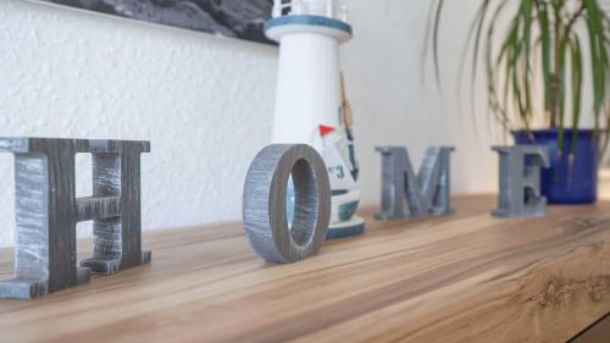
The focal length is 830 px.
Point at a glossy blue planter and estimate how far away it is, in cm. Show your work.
Position in the image: (561, 170)
Opposite edges: (542, 129), (591, 202)
Size in pixels = √((591 − 542)² + (202 − 129)²) = 88 px
Physical size ≈ 15.1 cm
Depth = focal length × physical size ÷ size in pixels = 830 × 15.1 ÷ 88 = 142.4 cm
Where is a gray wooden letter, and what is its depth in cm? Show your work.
Position in the image: (275, 203)
Opposite edges: (283, 263), (289, 145)
Size in pixels = √((289 − 283)² + (263 − 145)²) = 118 px
Physical size ≈ 11.8 cm
Depth = focal length × physical size ÷ size in pixels = 830 × 11.8 ÷ 118 = 83.0 cm
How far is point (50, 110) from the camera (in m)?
0.998
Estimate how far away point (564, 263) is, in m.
0.845
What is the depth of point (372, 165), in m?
1.460
